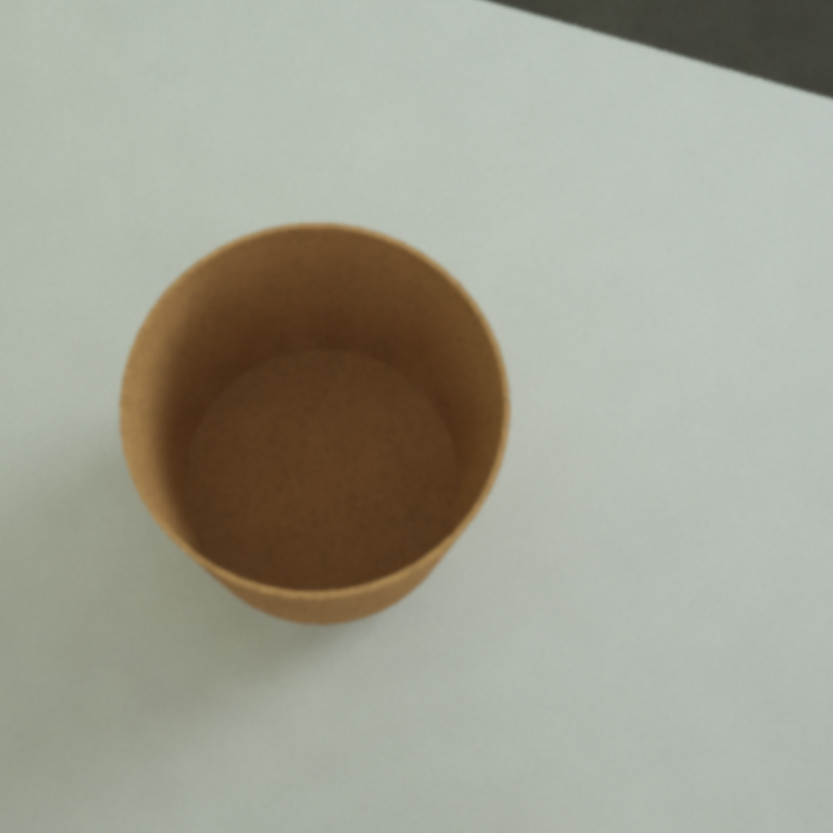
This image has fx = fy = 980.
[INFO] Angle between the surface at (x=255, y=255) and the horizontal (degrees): 90
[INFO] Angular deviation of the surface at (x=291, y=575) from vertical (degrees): 90
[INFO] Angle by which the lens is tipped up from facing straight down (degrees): 16
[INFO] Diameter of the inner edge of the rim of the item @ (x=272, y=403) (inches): 4.8
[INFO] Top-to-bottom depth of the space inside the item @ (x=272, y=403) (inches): 4.9
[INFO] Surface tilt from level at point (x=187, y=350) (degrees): 90
